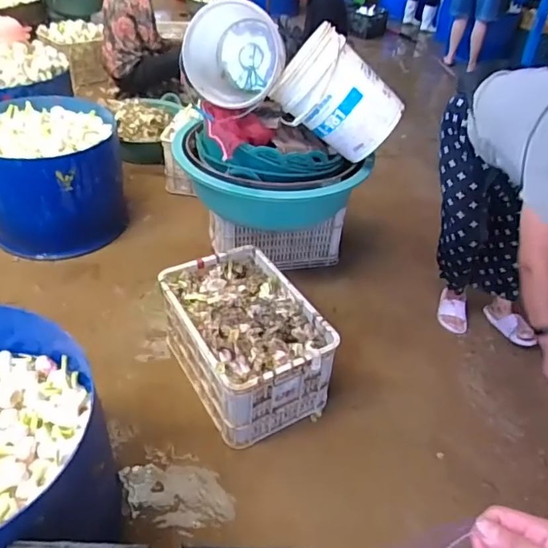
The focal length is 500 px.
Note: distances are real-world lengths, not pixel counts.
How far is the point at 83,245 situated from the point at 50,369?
94.4cm

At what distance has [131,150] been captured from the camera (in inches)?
102.79

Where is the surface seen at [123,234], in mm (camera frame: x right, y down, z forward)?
(-652, -171, 2176)

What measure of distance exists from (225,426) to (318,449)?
292 millimetres

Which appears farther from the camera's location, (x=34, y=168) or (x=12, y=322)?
(x=34, y=168)

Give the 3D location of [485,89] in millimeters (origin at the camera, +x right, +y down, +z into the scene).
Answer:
(628, -549, 1487)

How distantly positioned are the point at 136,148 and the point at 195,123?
2.771 feet

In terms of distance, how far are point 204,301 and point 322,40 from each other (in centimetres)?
88.0

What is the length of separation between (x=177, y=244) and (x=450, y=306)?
156.2 centimetres

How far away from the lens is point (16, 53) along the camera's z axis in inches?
89.81

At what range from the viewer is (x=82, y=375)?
120.1 centimetres

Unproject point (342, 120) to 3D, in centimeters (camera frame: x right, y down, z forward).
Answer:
(21.9, -49.4, 161.2)

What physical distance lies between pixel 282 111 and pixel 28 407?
118.6 centimetres

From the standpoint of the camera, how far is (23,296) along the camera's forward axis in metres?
1.876

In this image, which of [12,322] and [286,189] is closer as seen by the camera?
[12,322]

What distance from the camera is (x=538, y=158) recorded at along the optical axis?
131.5 centimetres

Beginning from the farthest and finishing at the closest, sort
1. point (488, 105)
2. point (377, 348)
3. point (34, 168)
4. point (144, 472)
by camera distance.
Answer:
point (34, 168), point (377, 348), point (488, 105), point (144, 472)

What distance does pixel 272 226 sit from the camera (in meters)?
1.922

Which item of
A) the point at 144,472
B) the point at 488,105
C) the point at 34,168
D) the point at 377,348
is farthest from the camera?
the point at 34,168

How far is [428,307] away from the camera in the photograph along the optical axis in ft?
6.248

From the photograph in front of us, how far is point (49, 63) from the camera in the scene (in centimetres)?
242.6

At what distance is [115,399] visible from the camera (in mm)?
1548

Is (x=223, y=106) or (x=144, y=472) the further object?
(x=223, y=106)
